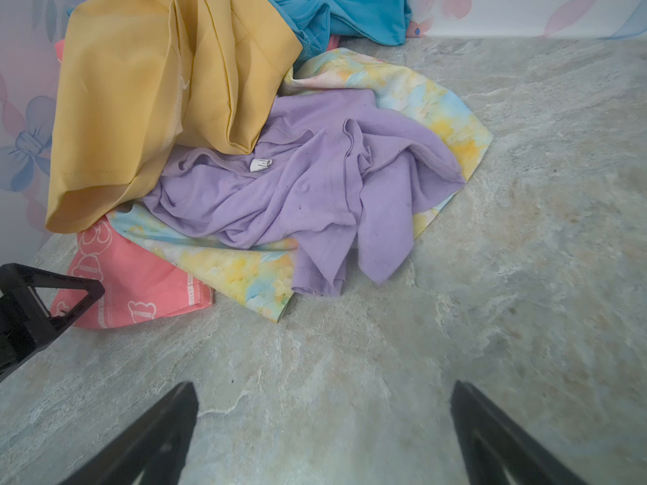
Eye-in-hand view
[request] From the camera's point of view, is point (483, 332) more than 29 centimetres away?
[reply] no
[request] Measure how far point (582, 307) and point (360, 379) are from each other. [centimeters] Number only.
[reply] 17.5
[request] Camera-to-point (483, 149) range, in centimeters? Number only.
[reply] 26.5
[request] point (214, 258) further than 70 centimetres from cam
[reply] no
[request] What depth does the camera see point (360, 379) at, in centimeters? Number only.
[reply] 22.1
